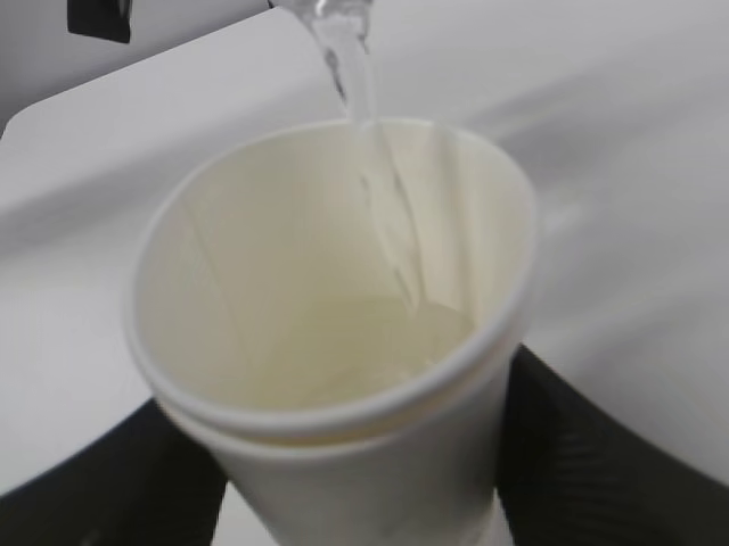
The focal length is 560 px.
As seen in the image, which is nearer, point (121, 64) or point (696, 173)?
point (696, 173)

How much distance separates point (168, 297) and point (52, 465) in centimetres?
19.5

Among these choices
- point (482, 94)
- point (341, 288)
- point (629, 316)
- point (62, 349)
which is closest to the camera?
point (341, 288)

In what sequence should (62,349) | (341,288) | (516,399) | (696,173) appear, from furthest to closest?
(62,349), (696,173), (341,288), (516,399)

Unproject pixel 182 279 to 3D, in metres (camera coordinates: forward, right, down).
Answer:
(0.107, -0.035, 0.005)

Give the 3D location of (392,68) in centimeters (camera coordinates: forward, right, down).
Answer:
(43.6, 2.0, -14.3)

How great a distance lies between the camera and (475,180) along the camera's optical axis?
0.108 meters

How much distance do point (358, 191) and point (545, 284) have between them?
0.142 metres

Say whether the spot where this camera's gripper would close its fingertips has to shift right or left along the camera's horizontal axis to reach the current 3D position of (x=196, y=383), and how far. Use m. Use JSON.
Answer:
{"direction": "left", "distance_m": 0.028}

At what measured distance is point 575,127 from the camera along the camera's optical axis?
317 millimetres

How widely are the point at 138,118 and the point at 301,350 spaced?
42.9 cm

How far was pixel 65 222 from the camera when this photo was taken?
401 mm

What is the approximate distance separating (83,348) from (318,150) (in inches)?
9.19

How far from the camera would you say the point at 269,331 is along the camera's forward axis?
13.5 cm

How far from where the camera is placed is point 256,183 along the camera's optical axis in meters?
0.120

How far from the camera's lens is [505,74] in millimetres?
381

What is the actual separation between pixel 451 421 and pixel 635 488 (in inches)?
0.91

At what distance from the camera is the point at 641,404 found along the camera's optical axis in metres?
0.194

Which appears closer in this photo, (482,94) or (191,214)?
(191,214)

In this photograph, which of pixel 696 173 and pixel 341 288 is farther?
pixel 696 173

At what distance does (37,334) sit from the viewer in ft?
1.032

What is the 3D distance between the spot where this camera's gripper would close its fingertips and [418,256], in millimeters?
31

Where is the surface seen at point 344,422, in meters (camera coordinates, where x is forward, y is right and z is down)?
(0.070, -0.003, 0.021)

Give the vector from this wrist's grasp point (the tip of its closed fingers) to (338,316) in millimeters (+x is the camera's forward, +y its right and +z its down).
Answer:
(27, -6, -8)

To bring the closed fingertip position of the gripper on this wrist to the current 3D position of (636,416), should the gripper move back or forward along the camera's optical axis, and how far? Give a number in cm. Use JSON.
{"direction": "forward", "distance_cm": 7.0}

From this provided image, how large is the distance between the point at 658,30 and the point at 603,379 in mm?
274

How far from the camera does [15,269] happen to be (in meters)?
0.374
